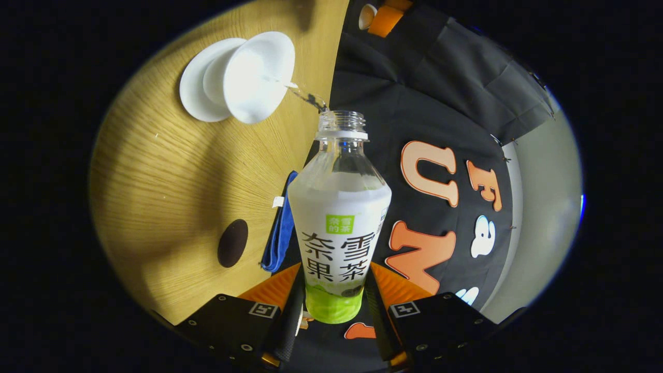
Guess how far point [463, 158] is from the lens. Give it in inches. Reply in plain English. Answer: About 24.6 inches from the camera.
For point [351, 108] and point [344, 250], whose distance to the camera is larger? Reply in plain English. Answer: Point [351, 108].
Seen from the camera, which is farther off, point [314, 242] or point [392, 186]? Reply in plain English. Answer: Farther: point [392, 186]
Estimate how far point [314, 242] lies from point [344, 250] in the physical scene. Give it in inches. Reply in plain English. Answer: Around 0.6 inches, point to point.
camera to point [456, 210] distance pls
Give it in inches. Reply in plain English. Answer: That's 22.1 inches.
